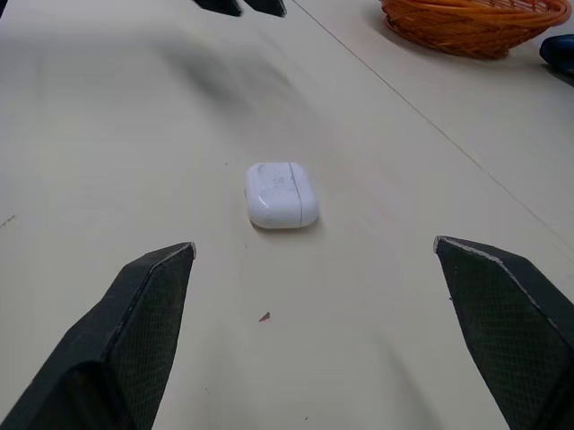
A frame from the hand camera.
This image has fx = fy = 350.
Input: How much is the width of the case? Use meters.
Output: 0.044
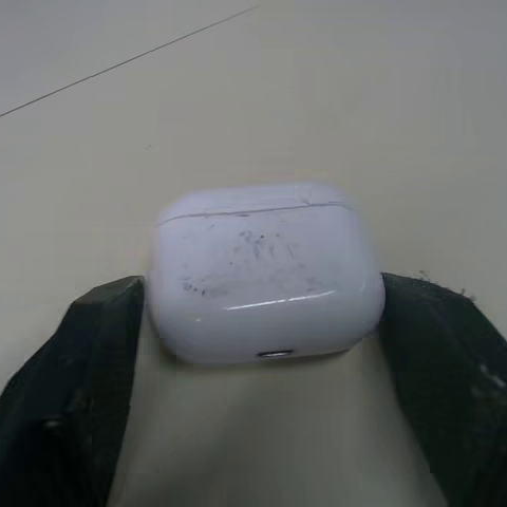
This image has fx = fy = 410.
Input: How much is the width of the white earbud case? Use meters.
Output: 0.050
